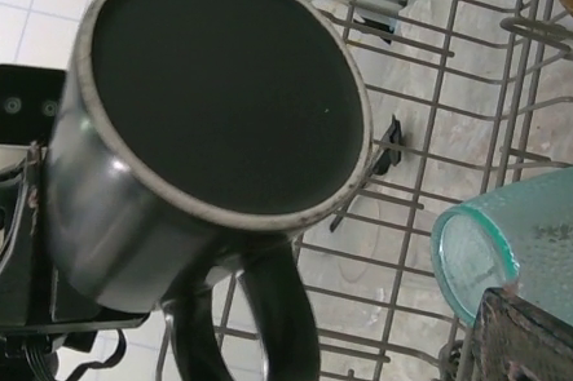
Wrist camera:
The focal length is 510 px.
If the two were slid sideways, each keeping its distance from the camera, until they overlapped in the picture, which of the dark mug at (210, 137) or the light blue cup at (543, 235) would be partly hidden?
the light blue cup
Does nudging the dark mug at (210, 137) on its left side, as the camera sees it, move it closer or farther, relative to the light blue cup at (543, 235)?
closer
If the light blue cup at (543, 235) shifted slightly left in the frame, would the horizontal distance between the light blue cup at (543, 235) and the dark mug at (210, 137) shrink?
yes
